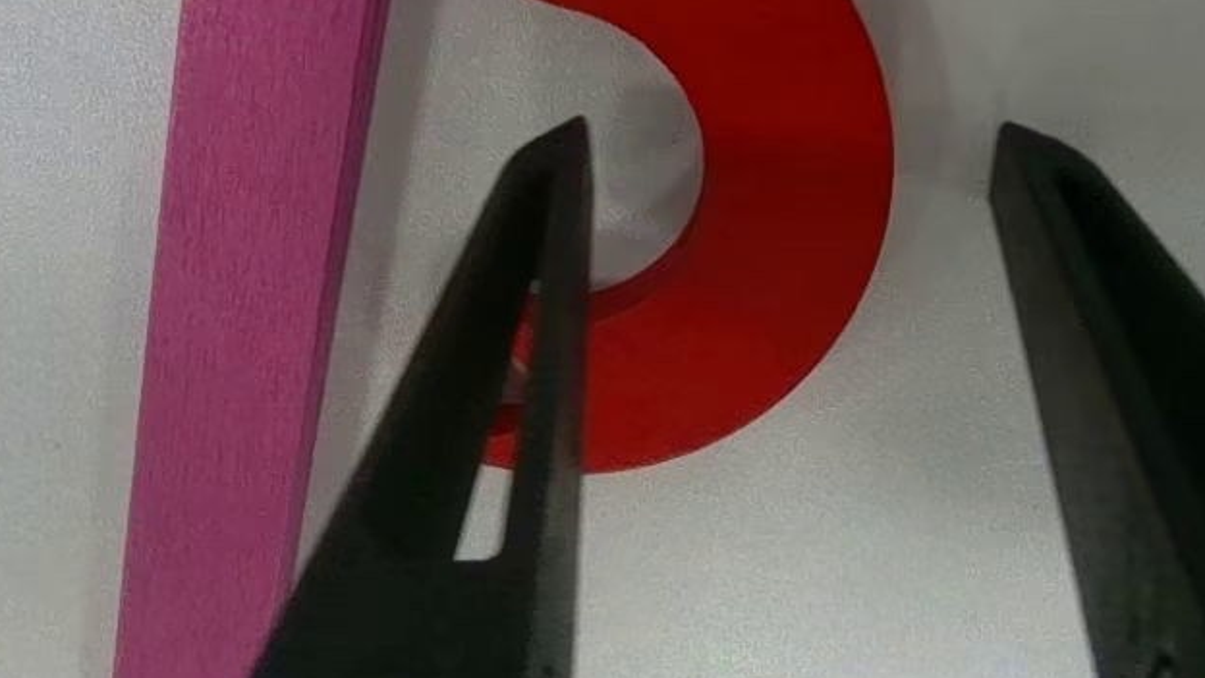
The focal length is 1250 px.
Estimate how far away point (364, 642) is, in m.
0.072
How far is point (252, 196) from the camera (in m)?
0.126
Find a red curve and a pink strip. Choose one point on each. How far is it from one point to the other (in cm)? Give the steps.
Red curve: at (736, 147), depth ≈ 12.3 cm
Pink strip: at (255, 302), depth ≈ 13.0 cm
Difference across the image ≈ 5.3 cm
Depth difference = 13.0 - 12.3 = 0.7 cm
Distance = √(difference across the image² + depth difference²) = √(5.3² + 0.7²) = 5.3 cm
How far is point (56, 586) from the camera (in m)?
0.151
